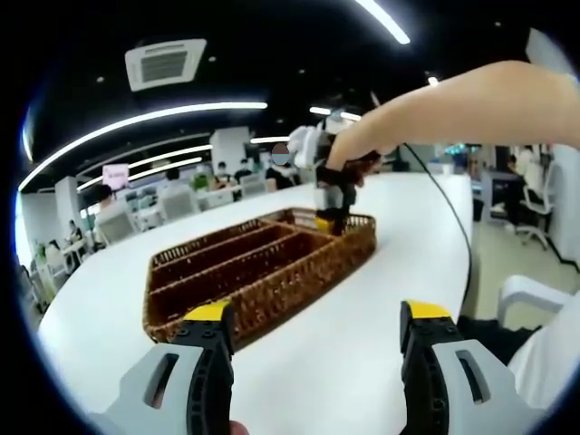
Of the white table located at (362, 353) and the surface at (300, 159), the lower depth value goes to the white table located at (362, 353).
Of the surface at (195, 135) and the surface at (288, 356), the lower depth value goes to the surface at (288, 356).
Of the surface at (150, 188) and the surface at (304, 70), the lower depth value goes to the surface at (304, 70).
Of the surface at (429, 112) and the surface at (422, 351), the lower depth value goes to the surface at (422, 351).
